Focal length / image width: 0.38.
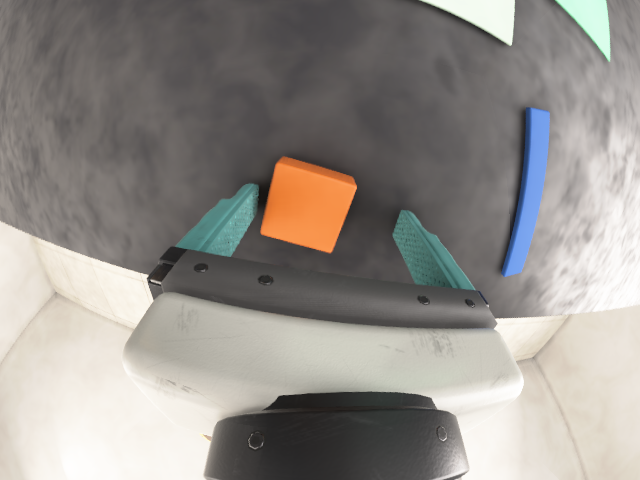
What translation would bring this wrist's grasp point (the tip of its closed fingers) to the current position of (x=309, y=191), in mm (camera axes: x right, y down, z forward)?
(-14, -9, -28)

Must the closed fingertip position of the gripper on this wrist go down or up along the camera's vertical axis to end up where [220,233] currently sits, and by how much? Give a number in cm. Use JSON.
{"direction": "down", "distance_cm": 1.9}

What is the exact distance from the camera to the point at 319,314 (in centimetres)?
6.1

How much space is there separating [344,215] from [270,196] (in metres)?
0.052

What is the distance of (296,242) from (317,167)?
5.6cm

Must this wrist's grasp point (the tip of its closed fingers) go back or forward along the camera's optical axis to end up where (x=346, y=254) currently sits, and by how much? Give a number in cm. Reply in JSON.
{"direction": "forward", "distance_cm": 2.5}

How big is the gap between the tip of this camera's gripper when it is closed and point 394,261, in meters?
0.080

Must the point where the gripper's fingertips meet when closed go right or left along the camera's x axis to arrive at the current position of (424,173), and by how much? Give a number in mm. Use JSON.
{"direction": "right", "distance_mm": 74}

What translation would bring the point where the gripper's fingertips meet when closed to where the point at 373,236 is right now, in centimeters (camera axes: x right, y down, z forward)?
(3.8, 2.0, 1.6)

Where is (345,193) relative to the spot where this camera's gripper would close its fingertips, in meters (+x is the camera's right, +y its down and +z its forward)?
(0.010, -0.008, -0.028)

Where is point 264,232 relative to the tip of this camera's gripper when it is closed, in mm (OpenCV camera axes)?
(-47, 17, -13)

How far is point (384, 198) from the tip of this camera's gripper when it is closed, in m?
0.045

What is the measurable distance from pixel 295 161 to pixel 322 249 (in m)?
0.066

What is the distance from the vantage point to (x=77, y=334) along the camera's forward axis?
4.434 ft

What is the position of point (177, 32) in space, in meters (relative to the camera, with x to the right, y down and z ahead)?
(-0.109, -0.159, 0.113)

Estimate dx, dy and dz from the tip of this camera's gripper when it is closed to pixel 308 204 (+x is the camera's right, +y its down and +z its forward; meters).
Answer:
(-0.015, -0.001, -0.024)

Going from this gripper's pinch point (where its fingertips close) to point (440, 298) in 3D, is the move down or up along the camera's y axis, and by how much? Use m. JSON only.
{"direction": "down", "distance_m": 0.043}

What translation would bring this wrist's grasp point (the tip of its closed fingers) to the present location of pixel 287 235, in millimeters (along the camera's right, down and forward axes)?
(-30, 19, -12)

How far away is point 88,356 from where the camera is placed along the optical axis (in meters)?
1.247

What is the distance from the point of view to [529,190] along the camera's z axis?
0.538 ft
